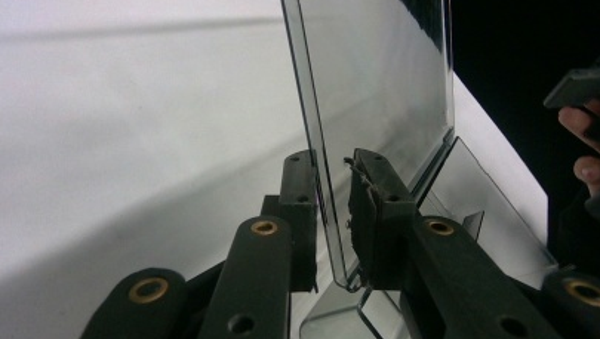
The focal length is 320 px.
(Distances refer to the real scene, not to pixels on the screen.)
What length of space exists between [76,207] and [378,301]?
0.146m

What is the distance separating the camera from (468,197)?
0.820ft

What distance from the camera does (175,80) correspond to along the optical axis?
0.163m

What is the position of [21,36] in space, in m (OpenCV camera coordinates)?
(-0.111, -0.053, 0.128)

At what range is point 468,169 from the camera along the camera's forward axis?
24.0 centimetres

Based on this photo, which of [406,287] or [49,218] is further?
[49,218]

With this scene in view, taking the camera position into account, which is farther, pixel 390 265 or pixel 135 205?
pixel 135 205

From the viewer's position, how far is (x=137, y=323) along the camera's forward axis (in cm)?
4.8

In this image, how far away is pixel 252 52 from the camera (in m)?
0.212

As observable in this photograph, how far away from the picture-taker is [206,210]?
0.140m

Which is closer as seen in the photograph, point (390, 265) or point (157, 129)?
point (390, 265)

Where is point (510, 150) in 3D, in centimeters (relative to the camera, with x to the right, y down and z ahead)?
(30.6, -2.8, 46.3)

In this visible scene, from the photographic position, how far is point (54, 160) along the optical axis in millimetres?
114

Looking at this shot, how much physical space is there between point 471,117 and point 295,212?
0.431 meters

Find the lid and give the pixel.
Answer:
[374, 79]

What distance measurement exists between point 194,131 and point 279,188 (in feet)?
0.169

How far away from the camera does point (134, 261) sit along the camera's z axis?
0.375 ft

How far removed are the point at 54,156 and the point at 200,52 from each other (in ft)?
0.320
